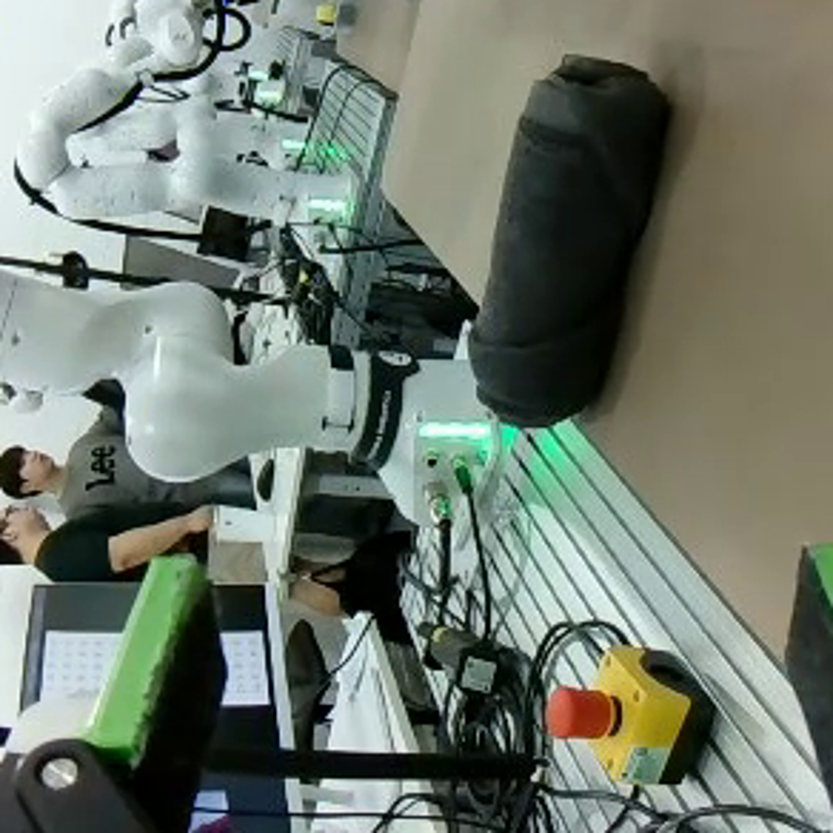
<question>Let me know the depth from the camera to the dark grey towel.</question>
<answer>21.2 in</answer>
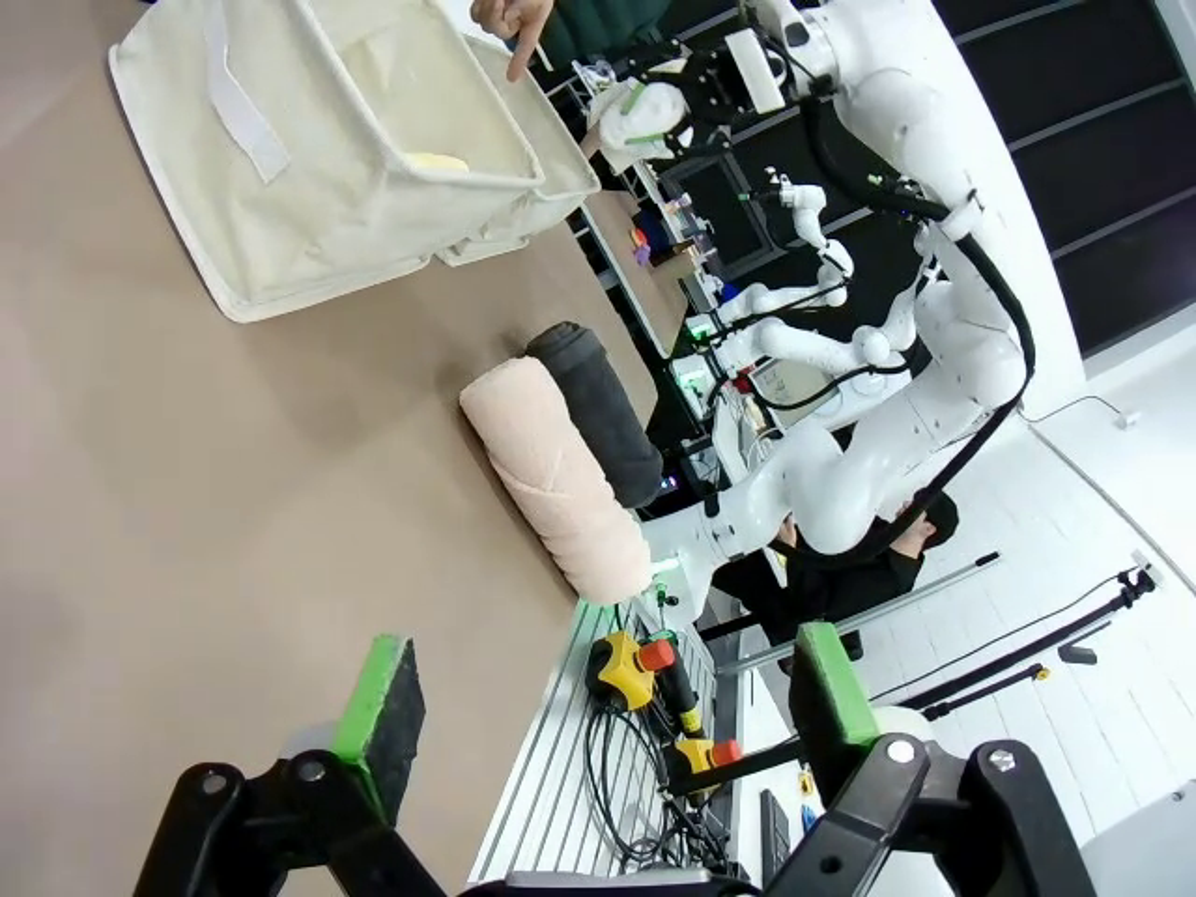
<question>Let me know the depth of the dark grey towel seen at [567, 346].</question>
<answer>25.9 in</answer>
